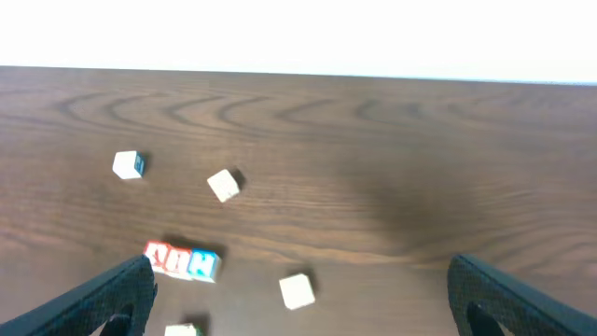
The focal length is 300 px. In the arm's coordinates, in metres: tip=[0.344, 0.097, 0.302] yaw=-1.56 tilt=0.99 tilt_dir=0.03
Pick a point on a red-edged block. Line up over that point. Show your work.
Red-edged block: pixel (179, 255)
Where the gripper would land: (301, 335)
Offset right in the image ≈ -0.152 m
Offset up in the image ≈ 0.085 m
Image right, in the arm's axes = (cos(yaw), sin(yaw)) = (cos(-1.56), sin(-1.56)) = (0.011, -1.000)
Image up, in the arm's axes = (-sin(yaw), cos(yaw)) = (1.000, 0.011)
Move = offset right * image right + offset up * image up = -0.152 * (0.011, -1.000) + 0.085 * (1.000, 0.011) = (0.083, 0.153) m
Goal = tip + move = (0.344, 0.097) + (0.083, 0.153) = (0.427, 0.250) m
Length of the move = sqrt(0.083^2 + 0.153^2) = 0.174 m
Already lined up (within 0.02 m)? 0.174 >= 0.02, so no
